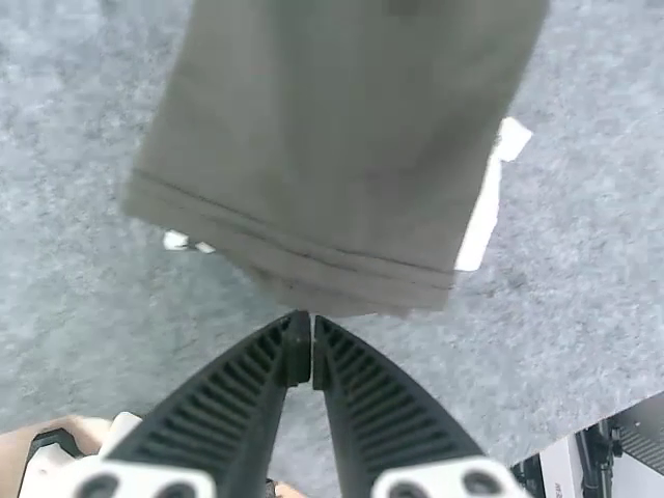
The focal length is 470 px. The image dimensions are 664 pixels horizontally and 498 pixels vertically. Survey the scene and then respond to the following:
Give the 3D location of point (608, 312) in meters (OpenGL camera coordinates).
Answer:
(0.179, -0.043, -0.316)

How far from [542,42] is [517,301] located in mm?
160

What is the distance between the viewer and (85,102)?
0.232 m

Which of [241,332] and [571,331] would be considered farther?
[571,331]

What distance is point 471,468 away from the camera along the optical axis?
76 mm

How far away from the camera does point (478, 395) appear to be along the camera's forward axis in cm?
29.8

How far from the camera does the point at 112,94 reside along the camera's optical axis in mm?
234

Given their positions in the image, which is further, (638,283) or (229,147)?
(638,283)

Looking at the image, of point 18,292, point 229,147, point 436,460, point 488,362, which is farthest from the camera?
point 488,362

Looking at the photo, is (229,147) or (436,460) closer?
(436,460)

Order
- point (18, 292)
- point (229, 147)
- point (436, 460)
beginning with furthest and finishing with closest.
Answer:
point (18, 292) > point (229, 147) > point (436, 460)

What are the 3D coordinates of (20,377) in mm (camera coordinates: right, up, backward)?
(-163, -65, -237)

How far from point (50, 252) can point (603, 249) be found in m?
0.328

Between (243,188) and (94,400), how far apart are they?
0.466ft

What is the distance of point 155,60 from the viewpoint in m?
0.236

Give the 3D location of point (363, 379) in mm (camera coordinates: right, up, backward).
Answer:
(5, -29, -106)

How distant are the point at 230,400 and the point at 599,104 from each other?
30.1 centimetres

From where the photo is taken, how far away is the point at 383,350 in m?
0.282

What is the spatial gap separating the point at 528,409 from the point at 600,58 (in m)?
0.228

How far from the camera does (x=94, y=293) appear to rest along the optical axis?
24.2cm

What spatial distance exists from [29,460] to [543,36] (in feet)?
1.221

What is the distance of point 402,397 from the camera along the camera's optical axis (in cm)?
9.8

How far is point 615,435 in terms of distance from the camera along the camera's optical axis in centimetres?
106.9
